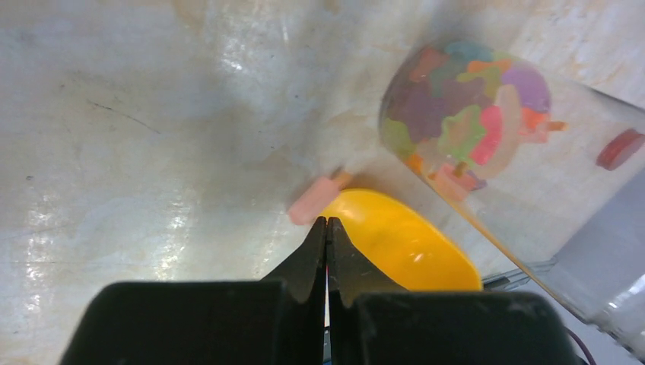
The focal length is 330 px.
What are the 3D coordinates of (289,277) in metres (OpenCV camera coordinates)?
(-0.010, 0.024, 0.081)

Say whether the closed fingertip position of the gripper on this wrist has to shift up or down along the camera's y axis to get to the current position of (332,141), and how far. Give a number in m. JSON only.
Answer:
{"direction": "up", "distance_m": 0.038}

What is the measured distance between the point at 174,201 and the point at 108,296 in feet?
0.31

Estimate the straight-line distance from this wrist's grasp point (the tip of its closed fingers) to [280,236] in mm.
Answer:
32

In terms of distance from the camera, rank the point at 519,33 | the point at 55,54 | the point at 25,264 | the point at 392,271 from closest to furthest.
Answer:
the point at 55,54
the point at 25,264
the point at 519,33
the point at 392,271

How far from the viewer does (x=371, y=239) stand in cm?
19.2

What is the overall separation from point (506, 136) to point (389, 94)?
0.169ft

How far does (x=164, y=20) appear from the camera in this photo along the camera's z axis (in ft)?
0.28

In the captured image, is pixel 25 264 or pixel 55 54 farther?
pixel 25 264

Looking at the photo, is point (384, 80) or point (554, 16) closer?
point (384, 80)

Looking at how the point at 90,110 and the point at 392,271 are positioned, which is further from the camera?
the point at 392,271

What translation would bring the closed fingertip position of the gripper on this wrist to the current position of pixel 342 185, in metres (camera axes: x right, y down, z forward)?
(0.008, -0.018, 0.020)

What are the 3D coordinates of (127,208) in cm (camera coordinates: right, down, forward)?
(-7.0, 0.9, 11.3)

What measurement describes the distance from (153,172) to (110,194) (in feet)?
0.05

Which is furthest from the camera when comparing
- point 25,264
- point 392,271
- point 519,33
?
point 392,271

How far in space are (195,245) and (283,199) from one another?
43 mm

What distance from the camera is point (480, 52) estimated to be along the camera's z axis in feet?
0.43

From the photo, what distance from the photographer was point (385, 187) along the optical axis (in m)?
0.19

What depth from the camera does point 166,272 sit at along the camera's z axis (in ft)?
0.47

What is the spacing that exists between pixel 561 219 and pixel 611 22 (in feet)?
0.62

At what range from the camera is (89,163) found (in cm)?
9.7

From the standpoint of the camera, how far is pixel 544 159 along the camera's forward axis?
10.7cm

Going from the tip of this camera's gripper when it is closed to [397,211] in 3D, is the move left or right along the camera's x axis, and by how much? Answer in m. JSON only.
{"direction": "right", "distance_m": 0.039}

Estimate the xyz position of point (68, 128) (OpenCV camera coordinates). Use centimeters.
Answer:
(-7.1, -1.5, 8.9)

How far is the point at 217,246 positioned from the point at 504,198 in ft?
0.39

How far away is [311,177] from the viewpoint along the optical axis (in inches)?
6.00

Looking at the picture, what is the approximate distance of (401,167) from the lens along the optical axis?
7.32 inches
